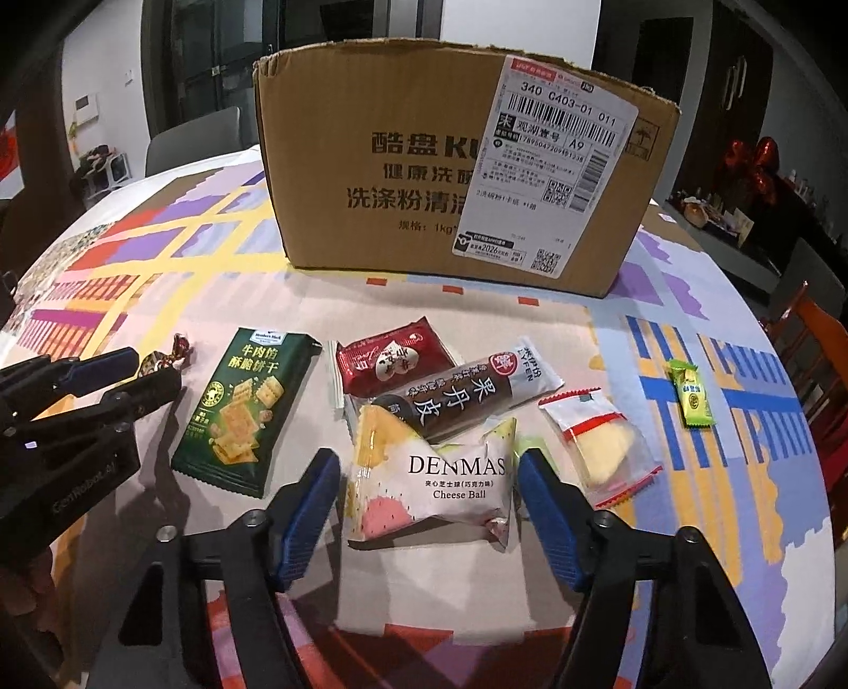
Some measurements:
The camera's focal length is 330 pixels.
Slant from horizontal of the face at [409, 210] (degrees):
87 degrees
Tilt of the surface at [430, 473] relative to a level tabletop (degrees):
19 degrees
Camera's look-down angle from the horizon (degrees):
48 degrees
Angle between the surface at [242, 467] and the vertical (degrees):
72 degrees
